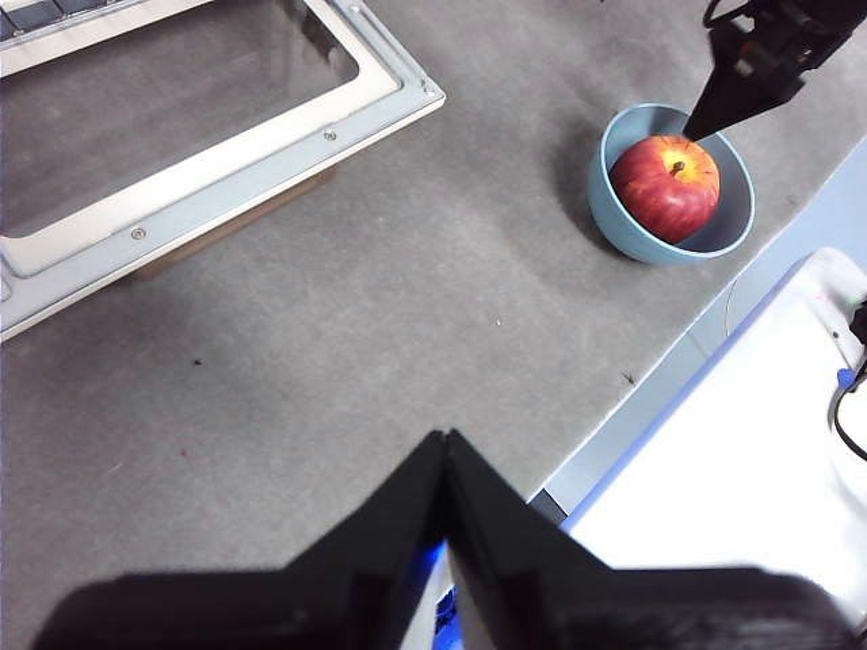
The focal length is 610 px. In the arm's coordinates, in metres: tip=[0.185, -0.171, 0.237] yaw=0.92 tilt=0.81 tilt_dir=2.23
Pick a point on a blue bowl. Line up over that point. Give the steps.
Blue bowl: pixel (637, 215)
Spot straight below the gripper: (333, 551)
Error right in the picture ≈ 0.183 m
Error up in the picture ≈ 0.212 m
Picture right, in the arm's axes = (cos(yaw), sin(yaw)) = (cos(0.92), sin(0.92)) = (0.606, 0.796)
Picture up, in the arm's axes = (-sin(yaw), cos(yaw)) = (-0.796, 0.606)
Move = error right × picture right + error up × picture up = 0.183 × (0.606, 0.796) + 0.212 × (-0.796, 0.606) = (-0.058, 0.274) m
Target = tip + move = (0.185, -0.171) + (-0.058, 0.274) = (0.127, 0.103) m
Distance to move = √((-0.058)² + 0.274²) = 0.280 m
Lined up to begin with (within 0.02 m)? 0.280 ≥ 0.02, so no
